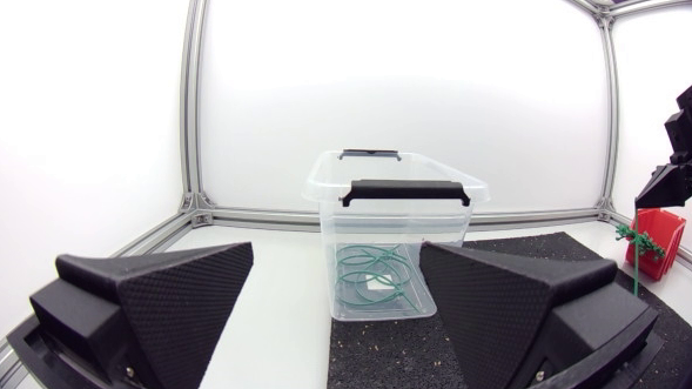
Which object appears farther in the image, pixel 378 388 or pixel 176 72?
pixel 176 72

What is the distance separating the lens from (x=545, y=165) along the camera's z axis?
618 millimetres

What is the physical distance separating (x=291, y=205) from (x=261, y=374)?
45.0cm

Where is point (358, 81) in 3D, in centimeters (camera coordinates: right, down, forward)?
(3.1, -25.6, 56.7)

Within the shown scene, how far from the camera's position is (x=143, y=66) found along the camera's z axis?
0.37 m

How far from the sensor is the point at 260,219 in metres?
0.60

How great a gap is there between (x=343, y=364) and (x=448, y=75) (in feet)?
2.02

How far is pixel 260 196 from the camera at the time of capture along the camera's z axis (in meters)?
0.63

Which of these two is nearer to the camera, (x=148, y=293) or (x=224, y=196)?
(x=148, y=293)

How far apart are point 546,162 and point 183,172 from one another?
993 millimetres

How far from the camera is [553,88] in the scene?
0.56 metres

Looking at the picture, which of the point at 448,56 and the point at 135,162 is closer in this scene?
the point at 135,162

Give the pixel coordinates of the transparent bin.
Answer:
(452,221)

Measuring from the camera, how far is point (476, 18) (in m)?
0.52

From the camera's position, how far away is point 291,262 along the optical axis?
469 millimetres

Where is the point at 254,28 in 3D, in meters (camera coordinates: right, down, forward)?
(-0.221, -0.400, 0.528)

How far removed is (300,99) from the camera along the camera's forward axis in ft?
1.89

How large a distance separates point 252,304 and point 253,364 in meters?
0.11
